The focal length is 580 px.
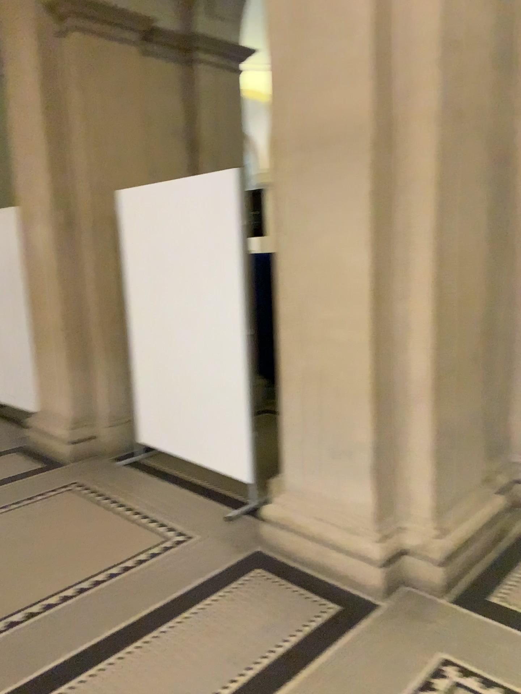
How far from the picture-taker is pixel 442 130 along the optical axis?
236 centimetres

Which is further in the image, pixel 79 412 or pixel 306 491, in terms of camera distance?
pixel 79 412

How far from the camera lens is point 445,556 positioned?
250 centimetres

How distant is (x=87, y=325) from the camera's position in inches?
167

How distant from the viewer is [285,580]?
2.64m

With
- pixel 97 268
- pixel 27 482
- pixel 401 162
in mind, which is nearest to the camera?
pixel 401 162

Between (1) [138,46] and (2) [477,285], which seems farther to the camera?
(1) [138,46]

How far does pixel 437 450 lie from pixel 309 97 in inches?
63.8

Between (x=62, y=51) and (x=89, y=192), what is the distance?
3.08 feet

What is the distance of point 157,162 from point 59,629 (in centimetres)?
342

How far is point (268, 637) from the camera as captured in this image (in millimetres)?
2242

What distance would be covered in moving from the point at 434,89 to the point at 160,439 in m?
2.78

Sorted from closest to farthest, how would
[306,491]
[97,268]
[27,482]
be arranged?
[306,491]
[27,482]
[97,268]

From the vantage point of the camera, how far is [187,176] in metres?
4.58

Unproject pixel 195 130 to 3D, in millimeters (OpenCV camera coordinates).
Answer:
(-549, -1783, 4781)

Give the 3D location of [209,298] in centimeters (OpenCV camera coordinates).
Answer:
(-31, -27, 337)

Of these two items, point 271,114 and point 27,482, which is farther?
point 27,482

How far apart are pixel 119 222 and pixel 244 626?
2741 millimetres

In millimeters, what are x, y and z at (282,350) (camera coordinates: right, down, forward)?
(98, 23, 2752)

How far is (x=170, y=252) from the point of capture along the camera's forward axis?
3.59m

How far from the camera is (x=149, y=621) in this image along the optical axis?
7.74 ft

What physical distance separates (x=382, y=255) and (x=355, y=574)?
1.40m

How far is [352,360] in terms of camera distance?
97.2 inches
